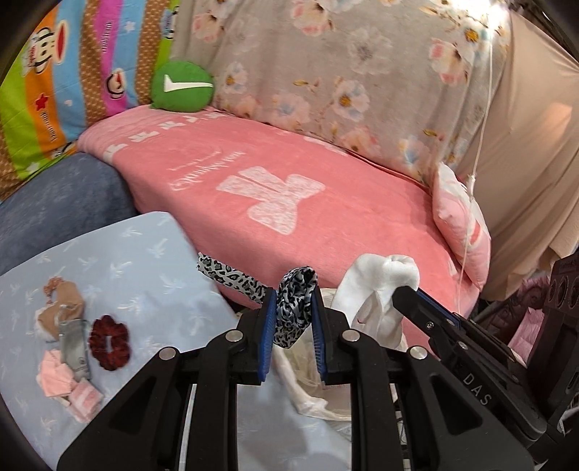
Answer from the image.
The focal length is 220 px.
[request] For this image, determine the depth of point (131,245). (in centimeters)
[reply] 36.8cm
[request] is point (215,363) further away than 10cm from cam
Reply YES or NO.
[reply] NO
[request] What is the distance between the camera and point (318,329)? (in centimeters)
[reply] 8.4cm
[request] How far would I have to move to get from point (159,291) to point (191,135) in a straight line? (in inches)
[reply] 24.2in
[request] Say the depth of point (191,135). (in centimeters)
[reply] 69.7cm
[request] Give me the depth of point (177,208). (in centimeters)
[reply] 46.9cm
